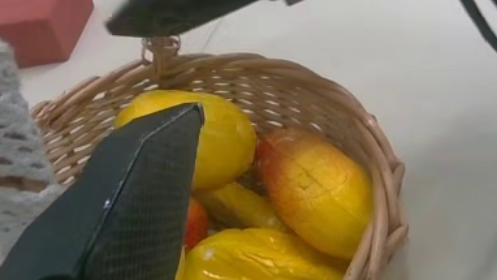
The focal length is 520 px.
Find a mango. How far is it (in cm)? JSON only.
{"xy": [314, 189], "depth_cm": 22.7}
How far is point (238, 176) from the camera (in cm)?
26.7
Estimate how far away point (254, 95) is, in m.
0.274
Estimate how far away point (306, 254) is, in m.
0.222
